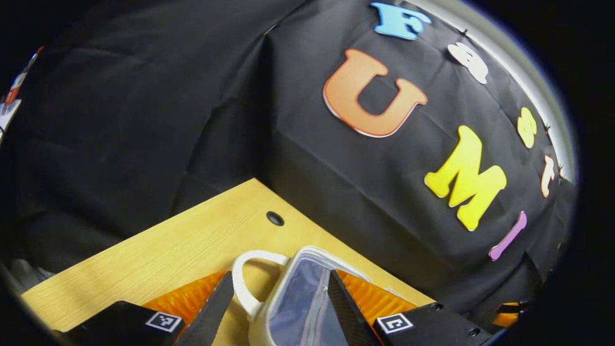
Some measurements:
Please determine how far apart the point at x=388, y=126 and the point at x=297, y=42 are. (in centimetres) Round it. A straight line from the point at x=388, y=126 to the point at x=297, y=42 would be 40 centimetres long.
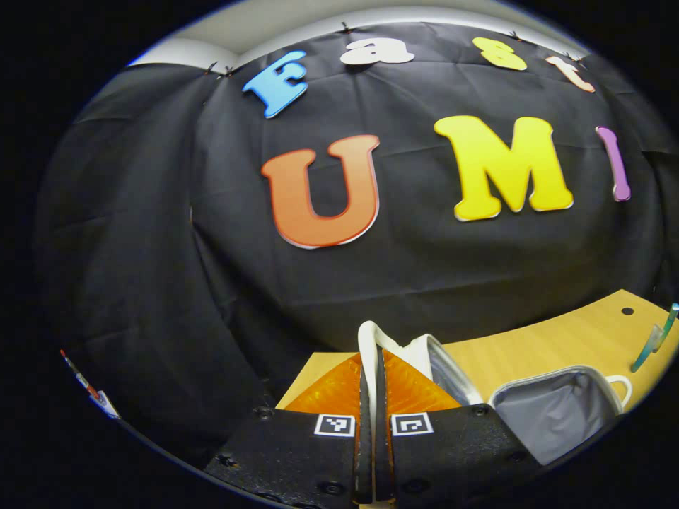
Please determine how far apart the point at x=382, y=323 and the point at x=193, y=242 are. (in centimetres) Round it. A straight line from the point at x=382, y=323 to the point at x=193, y=242 would be 56 centimetres long.
